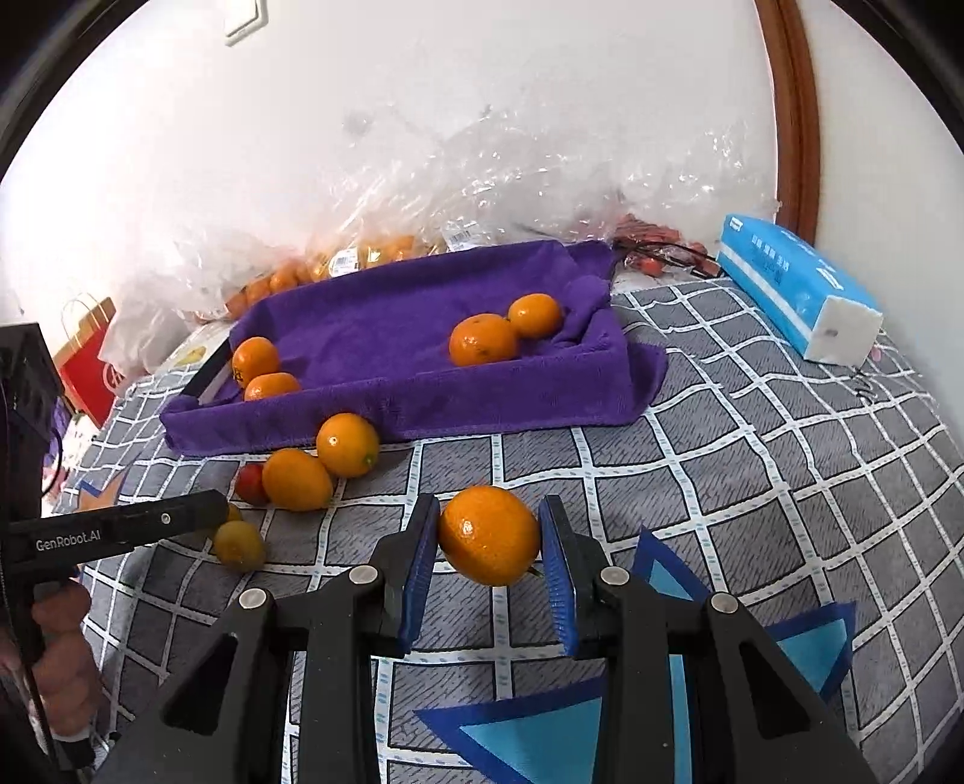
[request] If the robot visits the orange citrus fruit at (490,537) first and then the blue tissue pack at (784,284), which way does it travel between them, left or right?
[reply] right
[request] To slide the orange citrus fruit at (490,537) away from the blue tissue pack at (784,284), which way do I push it, right or left, from the camera's view?
[reply] left
[request] If a torch held at the camera lights two identical objects, which ends up lit more strongly, the blue tissue pack at (784,284) or the orange citrus fruit at (490,537)?
[reply] the orange citrus fruit
[request] If the photo were a map with north at the top, would the orange citrus fruit at (490,537) be north of the blue tissue pack at (784,284)?
[reply] no
